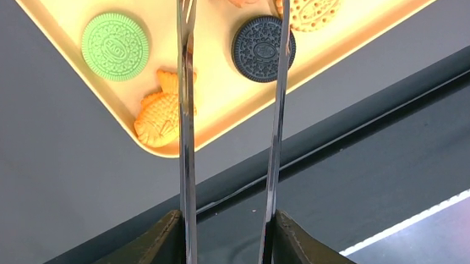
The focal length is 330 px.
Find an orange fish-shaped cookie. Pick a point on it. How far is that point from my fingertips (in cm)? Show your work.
Where the fingertips would meet: pixel (227, 218), depth ≈ 14.9 cm
Orange fish-shaped cookie: pixel (157, 120), depth ≈ 24.2 cm
Forward = object depth - fingertip depth = 24.2 - 14.9 = 9.3 cm
Right of the fingertips ≈ -5.0 cm
Down from the fingertips ≈ -6.0 cm
Straight-line distance = √(forward² + right² + down²) = √(9.3² + (-5.0)² + (-6.0)²) = 12.1 cm
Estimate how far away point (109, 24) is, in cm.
21.5
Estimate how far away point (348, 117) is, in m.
0.298
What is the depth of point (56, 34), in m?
0.215
